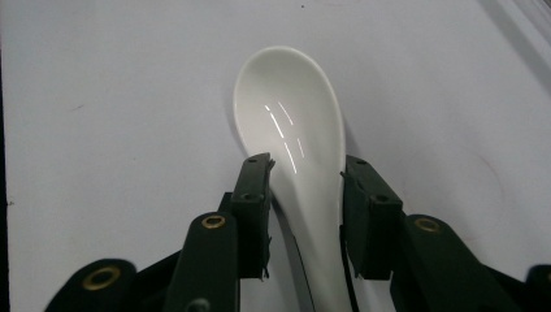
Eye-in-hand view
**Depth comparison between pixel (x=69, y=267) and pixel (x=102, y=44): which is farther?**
pixel (x=102, y=44)

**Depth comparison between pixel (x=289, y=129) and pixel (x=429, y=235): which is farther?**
pixel (x=289, y=129)

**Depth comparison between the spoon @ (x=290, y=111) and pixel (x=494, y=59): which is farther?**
pixel (x=494, y=59)

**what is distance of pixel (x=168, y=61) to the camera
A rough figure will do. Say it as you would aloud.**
thirteen centimetres

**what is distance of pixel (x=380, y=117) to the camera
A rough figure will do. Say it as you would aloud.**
twelve centimetres

